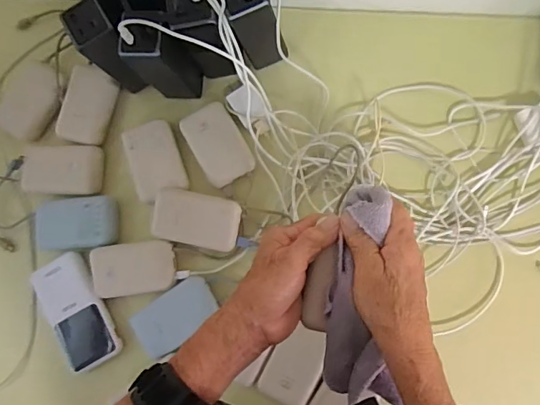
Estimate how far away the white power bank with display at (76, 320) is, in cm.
58.4
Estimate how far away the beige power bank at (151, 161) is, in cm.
58.6
